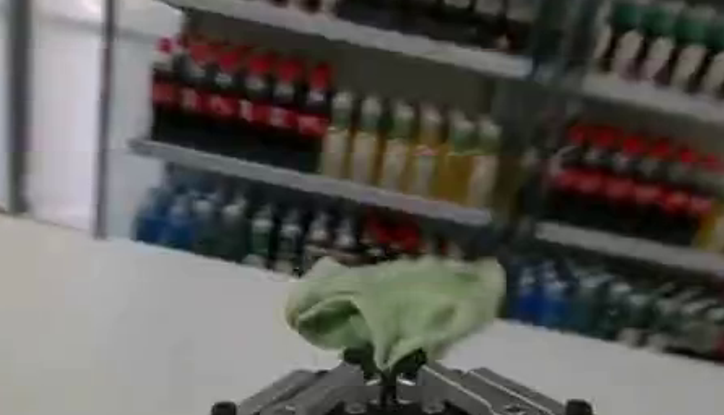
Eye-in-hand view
Q1. camera to pixel 317,99 distance pls
Give it in m.
A1. 1.25

Q2. Tell me how far into the scene pixel 94,34 sits, measured from the camera. Give it in m.
A2. 1.81

Q3. Is pixel 77,190 more remote from the camera than pixel 101,201? (yes/no)
A3. Yes.

Q4. Distance of pixel 205,219 from the lens? Give it in m.
A4. 1.31

Q5. From the camera's point of view, is pixel 538,106 more than 0.6 m away? (yes/no)
A5. Yes.

Q6. What's the depth to pixel 385,248? Give it in m.
A6. 1.35

